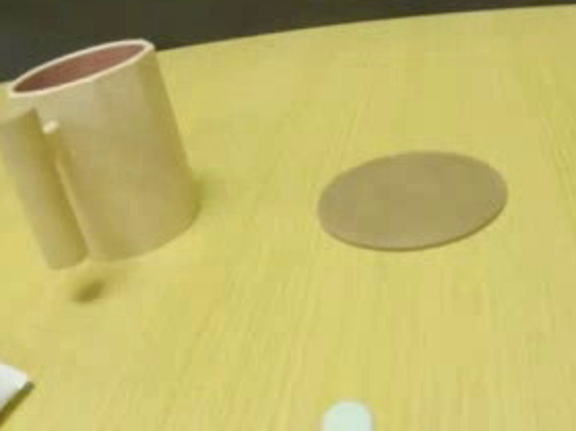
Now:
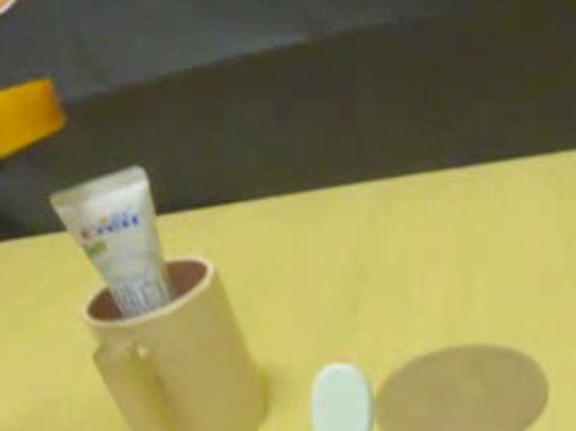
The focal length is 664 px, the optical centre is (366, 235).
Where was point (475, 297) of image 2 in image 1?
[424, 117]
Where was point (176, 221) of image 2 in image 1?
hidden
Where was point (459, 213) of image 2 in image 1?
[406, 52]
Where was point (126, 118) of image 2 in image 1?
out of view
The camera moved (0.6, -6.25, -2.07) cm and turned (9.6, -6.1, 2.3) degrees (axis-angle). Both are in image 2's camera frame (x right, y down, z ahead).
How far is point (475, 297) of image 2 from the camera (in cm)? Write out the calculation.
Same point in image 1: (424, 117)
Lens distortion: too large to triangulate
Depth by eye ≈ 42.1 cm
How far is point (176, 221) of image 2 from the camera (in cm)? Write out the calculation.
Same point in image 1: hidden, so can't triangulate
Depth by eye ≈ 75.4 cm
